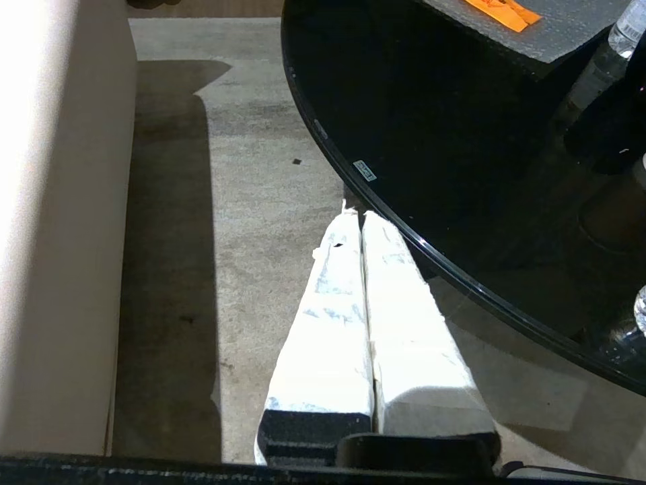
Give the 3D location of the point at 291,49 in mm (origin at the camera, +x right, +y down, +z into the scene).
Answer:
(-36, -214, 487)

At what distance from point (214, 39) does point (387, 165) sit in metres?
1.02

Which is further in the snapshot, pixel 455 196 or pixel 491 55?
pixel 491 55

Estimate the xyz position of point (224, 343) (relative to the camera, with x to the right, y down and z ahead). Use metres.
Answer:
(-0.168, 0.173, 0.734)

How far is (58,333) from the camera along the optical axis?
1.223ft

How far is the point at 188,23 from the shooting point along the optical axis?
1.25 metres

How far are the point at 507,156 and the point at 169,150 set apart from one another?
761 millimetres

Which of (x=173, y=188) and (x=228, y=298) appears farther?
(x=173, y=188)

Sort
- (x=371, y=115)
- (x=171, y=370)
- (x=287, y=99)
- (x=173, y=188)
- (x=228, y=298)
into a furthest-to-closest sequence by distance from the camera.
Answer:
(x=287, y=99)
(x=173, y=188)
(x=228, y=298)
(x=171, y=370)
(x=371, y=115)

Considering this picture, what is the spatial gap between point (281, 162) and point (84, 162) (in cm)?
53.6

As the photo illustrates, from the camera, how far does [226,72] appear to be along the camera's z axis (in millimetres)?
1139

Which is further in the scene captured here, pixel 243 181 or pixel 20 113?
pixel 243 181

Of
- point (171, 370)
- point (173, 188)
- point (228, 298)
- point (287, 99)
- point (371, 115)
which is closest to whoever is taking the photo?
point (371, 115)

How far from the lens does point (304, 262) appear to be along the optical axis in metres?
0.84

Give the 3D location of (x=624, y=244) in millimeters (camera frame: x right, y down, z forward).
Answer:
(263, 2, 381)

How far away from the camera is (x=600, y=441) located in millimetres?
706

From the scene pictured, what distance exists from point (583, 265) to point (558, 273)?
2.6 centimetres

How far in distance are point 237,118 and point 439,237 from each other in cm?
80.1

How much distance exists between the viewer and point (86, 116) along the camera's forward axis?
0.50 meters

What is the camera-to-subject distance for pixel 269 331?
754mm

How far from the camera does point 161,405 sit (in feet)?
2.19

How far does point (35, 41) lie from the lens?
44.6cm

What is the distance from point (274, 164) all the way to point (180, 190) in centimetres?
21.1
